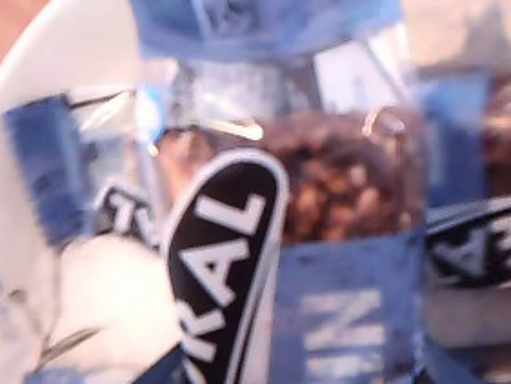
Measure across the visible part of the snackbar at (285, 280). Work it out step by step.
Physical size ≈ 3.3 cm
Edges: (176, 294), (423, 263)
Size in the image = sqrt((423 - 176)^2 + (294 - 263)^2) = 249 px
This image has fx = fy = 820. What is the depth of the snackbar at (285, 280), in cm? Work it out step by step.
Distance = focal length * physical size / size in the image = 820 * 3.3 / 249 = 10.9 cm
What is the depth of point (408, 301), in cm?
10.8
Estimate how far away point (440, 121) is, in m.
0.135
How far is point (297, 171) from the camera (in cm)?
10.4
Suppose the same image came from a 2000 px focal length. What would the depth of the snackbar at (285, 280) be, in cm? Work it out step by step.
Distance = focal length * physical size / size in the image = 2000 * 3.3 / 249 = 26.5 cm
